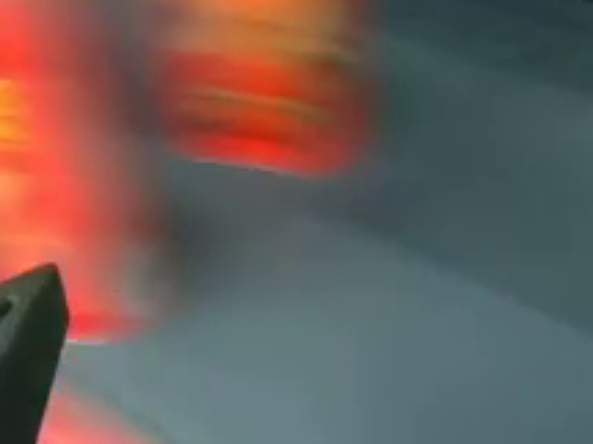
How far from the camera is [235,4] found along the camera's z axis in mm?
409

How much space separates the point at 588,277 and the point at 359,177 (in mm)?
117

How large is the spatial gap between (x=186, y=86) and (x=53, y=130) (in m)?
0.113

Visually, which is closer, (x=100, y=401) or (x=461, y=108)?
(x=100, y=401)

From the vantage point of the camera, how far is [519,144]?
0.450m

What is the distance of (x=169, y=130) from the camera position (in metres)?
0.460

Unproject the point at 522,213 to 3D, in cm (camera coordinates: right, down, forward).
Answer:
(10.3, -0.3, 41.5)

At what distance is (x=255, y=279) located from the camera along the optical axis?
39.3cm

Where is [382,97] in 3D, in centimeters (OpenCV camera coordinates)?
(4.4, -6.2, 47.9)

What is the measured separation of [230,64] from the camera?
43.4 centimetres

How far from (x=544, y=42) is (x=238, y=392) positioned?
247 millimetres

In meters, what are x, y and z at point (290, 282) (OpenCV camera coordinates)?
(-0.003, 0.027, 0.391)

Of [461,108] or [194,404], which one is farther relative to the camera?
[461,108]

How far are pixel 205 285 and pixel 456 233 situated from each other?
0.114m

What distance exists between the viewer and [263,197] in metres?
0.430

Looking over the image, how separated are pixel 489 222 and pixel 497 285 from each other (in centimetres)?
3.8

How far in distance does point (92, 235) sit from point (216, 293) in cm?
5.9

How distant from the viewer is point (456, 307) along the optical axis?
0.377m

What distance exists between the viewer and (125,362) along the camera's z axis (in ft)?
1.195

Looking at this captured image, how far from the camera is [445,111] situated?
47.0 centimetres
